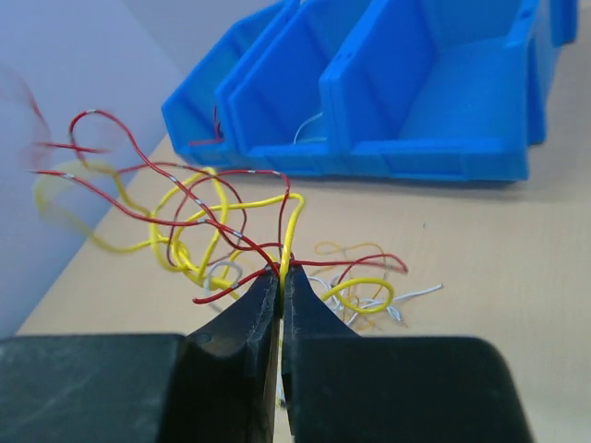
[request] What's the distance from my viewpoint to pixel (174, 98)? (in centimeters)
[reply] Roughly 52.0 centimeters
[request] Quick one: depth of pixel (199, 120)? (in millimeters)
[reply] Roughly 550 millimeters
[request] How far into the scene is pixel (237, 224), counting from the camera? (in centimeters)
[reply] Roughly 45.8 centimeters
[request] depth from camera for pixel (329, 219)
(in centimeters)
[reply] Roughly 37.9 centimeters
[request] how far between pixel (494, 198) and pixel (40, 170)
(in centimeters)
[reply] Roughly 75.4 centimeters
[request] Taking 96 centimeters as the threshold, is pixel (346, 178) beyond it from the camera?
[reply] No
